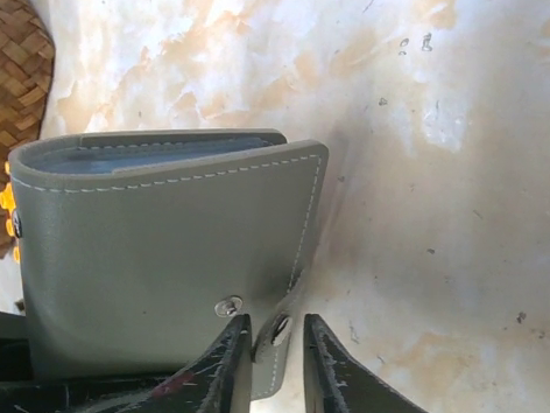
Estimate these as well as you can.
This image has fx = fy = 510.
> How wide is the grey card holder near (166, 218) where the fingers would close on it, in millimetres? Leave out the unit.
76
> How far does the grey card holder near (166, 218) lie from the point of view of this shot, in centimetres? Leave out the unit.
11.8
